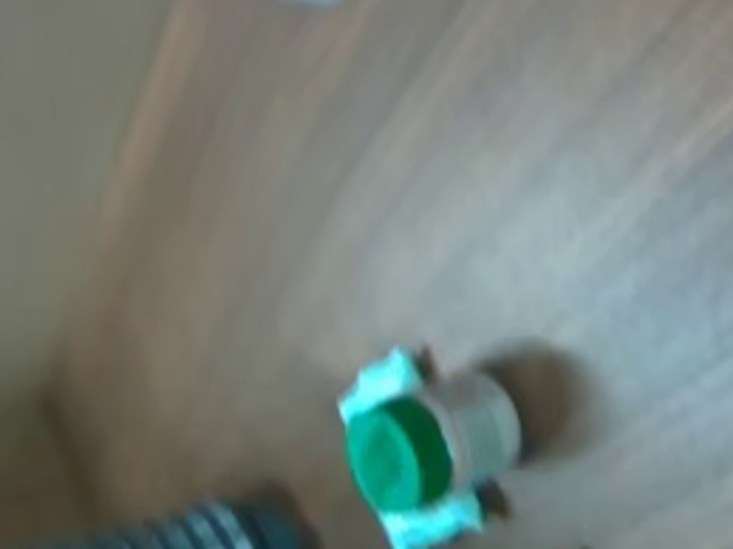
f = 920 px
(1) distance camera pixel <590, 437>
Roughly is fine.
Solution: approx. 49 centimeters
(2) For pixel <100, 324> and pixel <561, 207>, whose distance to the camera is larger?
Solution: pixel <100, 324>
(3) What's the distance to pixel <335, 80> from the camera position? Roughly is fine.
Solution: approx. 60 centimeters
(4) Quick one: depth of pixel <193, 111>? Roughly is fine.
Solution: approx. 75 centimeters
